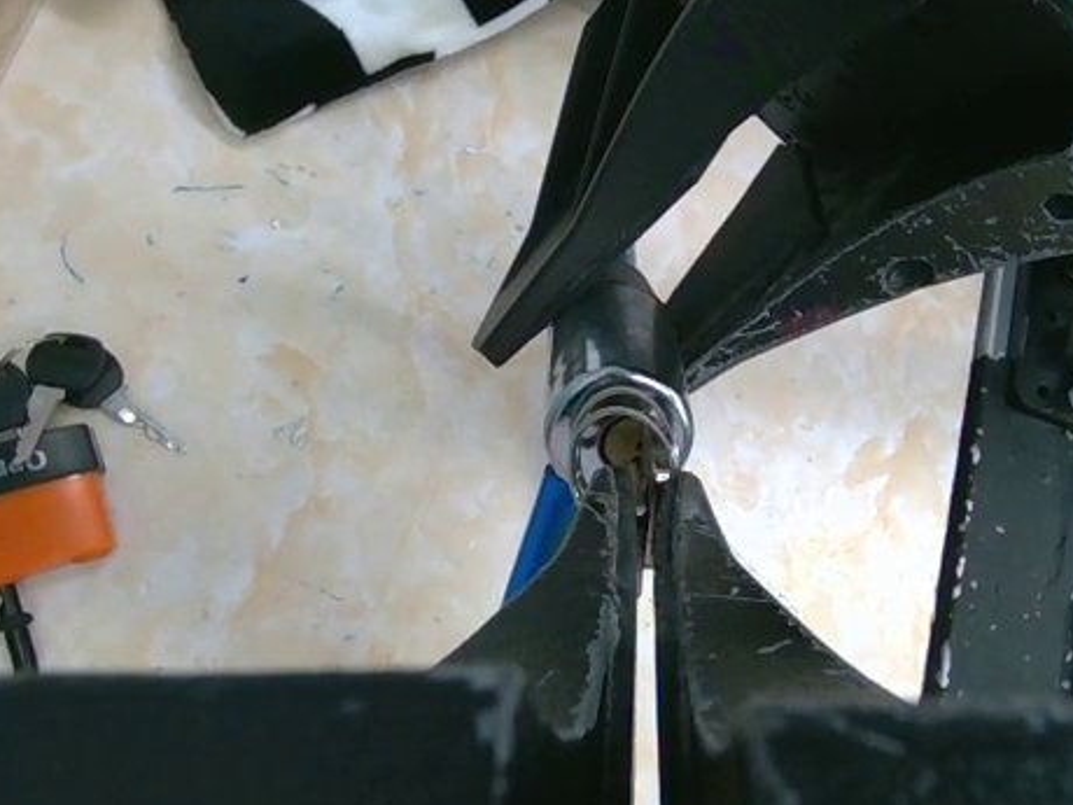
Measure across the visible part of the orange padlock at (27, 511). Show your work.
True size ≈ 4.3 cm
Endpoints: (5, 439), (46, 571)
Size in the image = sqrt((46 - 5)^2 + (571 - 439)^2) = 138 px
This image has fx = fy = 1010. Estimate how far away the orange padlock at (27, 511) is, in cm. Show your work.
Depth = focal length * true size / size in the image = 1010 * 4.3 / 138 = 31.5 cm
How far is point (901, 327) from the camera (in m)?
0.46
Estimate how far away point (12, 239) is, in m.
0.35
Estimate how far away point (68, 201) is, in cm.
36.4
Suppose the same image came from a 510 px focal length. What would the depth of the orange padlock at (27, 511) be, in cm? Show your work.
Depth = focal length * true size / size in the image = 510 * 4.3 / 138 = 15.9 cm
